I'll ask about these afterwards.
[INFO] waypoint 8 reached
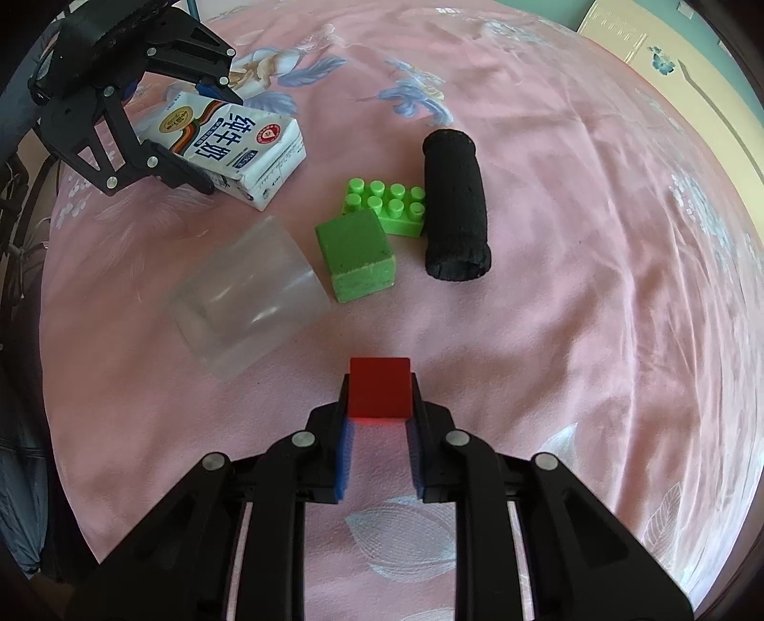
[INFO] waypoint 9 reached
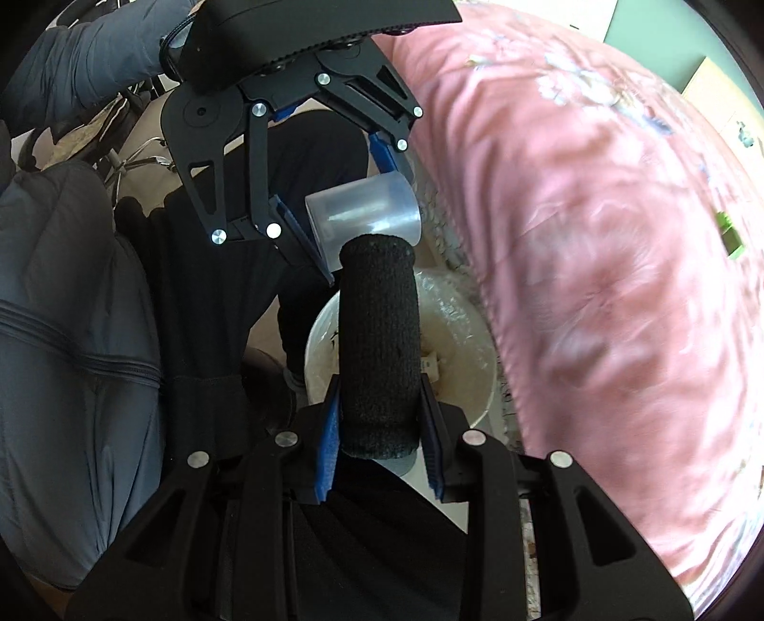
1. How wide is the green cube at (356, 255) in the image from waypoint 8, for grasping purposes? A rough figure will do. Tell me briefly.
The green cube at (356, 255) in the image from waypoint 8: about 3 cm.
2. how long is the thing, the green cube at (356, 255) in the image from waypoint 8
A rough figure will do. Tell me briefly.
Around 4 cm long.
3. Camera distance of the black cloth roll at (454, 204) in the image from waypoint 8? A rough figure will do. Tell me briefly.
It's roughly 13 cm from the lens.
